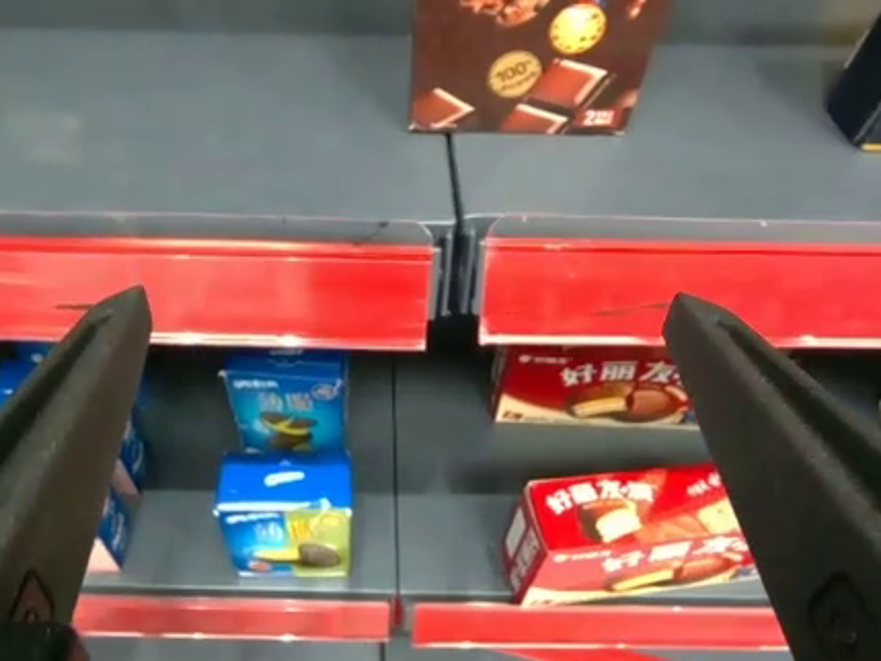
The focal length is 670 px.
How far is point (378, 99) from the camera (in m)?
0.301
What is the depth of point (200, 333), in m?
0.264
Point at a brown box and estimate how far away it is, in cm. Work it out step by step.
Location: (539, 33)
Opposite edges: (415, 48), (652, 48)
Size in the image = 652 − 415 = 237 px
Physical size ≈ 8.9 cm
Depth = focal length × physical size / size in the image = 670 × 8.9 / 237 = 25.2 cm
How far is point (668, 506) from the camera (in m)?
0.505
